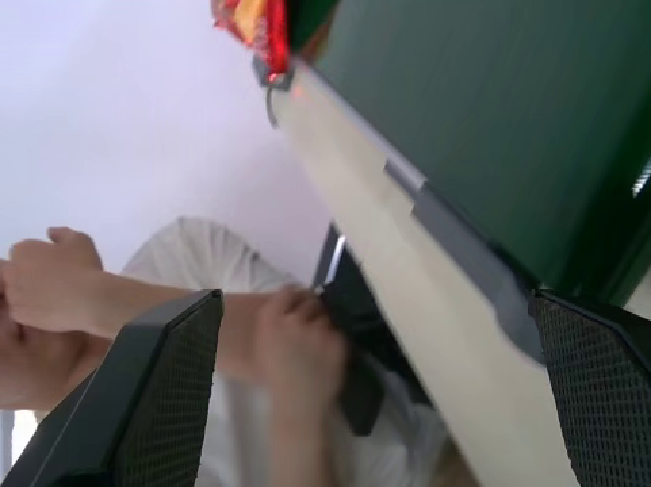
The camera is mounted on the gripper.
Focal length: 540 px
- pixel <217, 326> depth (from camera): 0.104 metres
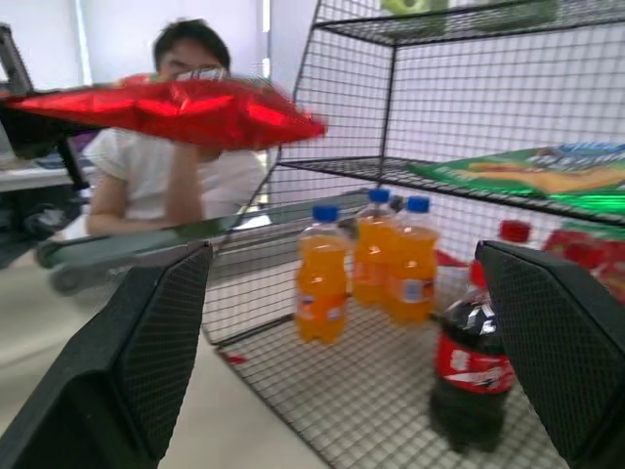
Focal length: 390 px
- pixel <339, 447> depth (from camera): 0.292 metres
